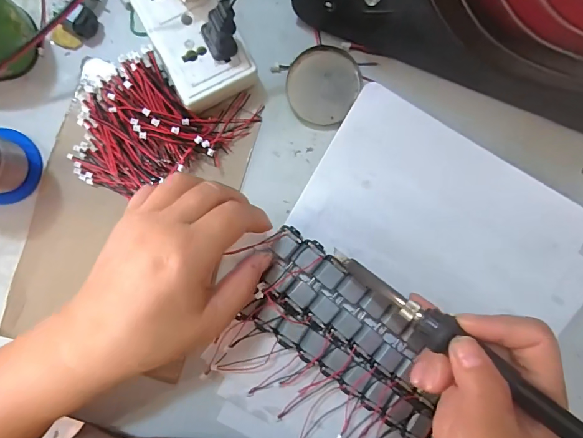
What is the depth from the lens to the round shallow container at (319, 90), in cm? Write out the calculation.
Edge pixels: (323, 44), (323, 125)
Actual size across the line of sight ≈ 6.2 cm
Apparent size = 125 − 44 = 81 px
Focal length ≈ 370 px
Distance = focal length × actual size / apparent size = 370 × 6.2 / 81 = 28.3 cm
